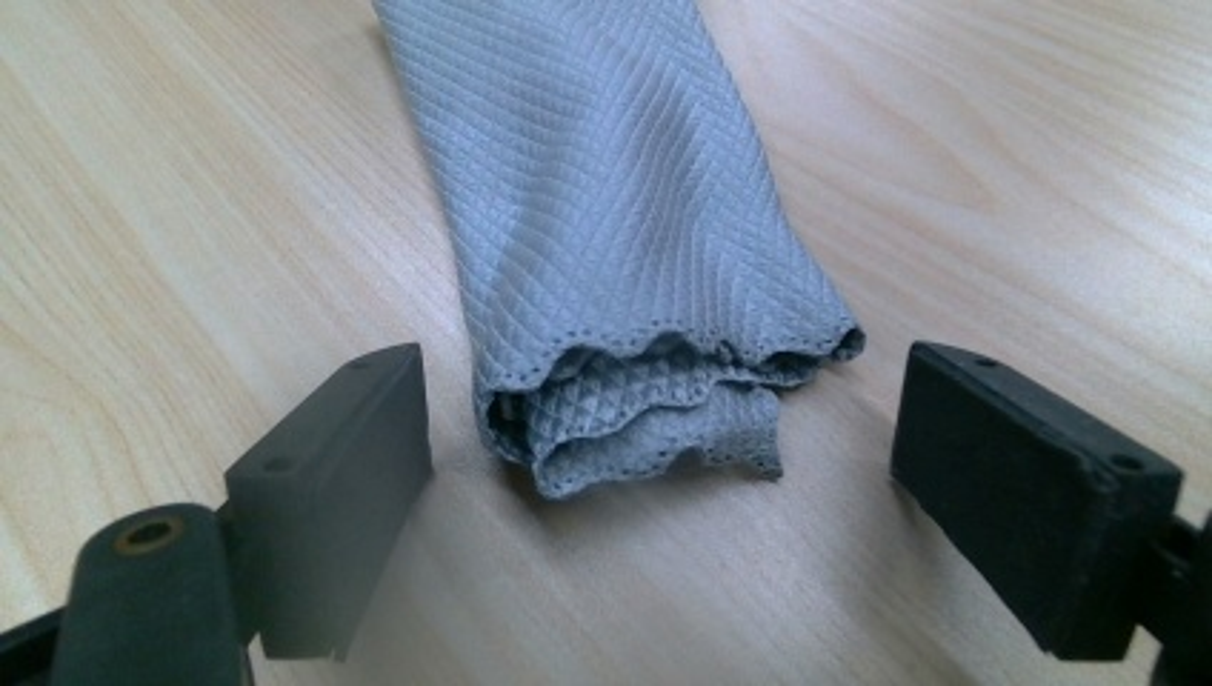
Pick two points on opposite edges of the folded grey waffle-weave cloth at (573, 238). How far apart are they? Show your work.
True span ≈ 6.5 cm
Edges: (457, 268), (773, 189)
Apparent span = √((773 - 457)² + (268 - 189)²) = 326 px
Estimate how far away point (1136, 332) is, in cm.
11.7
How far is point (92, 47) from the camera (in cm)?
16.2
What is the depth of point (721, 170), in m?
0.127
